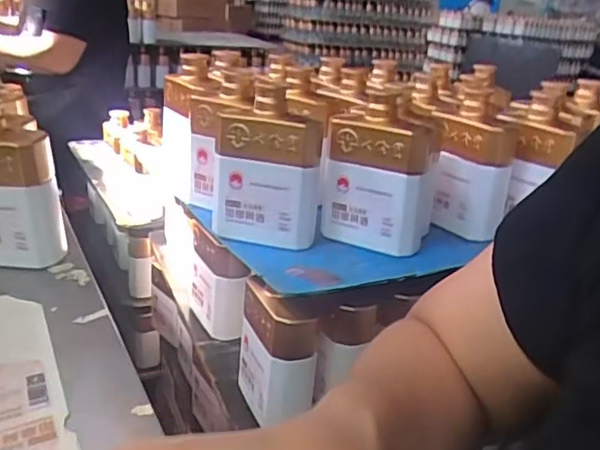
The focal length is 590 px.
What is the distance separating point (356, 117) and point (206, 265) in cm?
28.7

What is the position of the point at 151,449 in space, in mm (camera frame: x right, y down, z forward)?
(-40, 61, 161)

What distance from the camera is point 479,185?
2.164ft

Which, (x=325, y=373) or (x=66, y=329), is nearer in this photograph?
(x=66, y=329)

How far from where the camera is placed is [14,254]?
61.6 cm

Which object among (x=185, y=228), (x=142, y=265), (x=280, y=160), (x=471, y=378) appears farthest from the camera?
(x=142, y=265)

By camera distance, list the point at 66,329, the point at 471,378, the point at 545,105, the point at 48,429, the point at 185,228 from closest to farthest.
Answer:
the point at 471,378, the point at 48,429, the point at 66,329, the point at 545,105, the point at 185,228

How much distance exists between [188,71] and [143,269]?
610 mm

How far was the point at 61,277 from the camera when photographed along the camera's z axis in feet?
1.995

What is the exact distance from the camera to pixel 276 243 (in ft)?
2.095

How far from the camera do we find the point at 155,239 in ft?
3.770

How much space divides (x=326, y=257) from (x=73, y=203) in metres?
1.342

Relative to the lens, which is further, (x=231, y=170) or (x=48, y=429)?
(x=231, y=170)

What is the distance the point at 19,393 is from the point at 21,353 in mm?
53

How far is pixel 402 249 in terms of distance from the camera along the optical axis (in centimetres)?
62.6

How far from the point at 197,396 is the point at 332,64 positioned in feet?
1.723

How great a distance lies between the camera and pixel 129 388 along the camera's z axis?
45.0 centimetres

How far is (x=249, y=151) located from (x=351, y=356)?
23.6 cm

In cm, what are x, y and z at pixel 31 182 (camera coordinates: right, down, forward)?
(-26.1, -4.1, 57.7)

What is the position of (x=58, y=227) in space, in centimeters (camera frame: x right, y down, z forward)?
(-25.5, 0.2, 62.8)

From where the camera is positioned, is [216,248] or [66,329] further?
[216,248]

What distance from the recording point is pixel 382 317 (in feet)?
2.035

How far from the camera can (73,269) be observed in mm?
619
